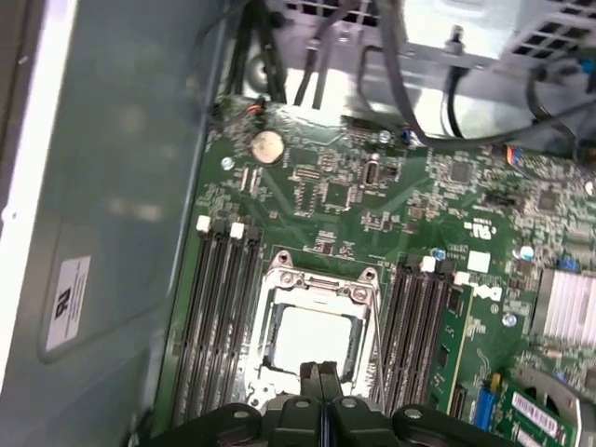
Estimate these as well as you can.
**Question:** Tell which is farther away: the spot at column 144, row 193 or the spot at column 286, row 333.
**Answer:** spot at column 286, row 333

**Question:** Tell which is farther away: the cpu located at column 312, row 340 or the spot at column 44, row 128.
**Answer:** cpu located at column 312, row 340

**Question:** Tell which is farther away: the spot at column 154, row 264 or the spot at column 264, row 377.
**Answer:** spot at column 264, row 377

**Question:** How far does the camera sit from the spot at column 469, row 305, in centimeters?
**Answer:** 20.1

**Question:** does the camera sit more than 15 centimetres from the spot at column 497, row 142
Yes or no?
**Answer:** yes

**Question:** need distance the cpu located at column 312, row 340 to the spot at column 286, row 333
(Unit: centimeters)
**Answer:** 1.7

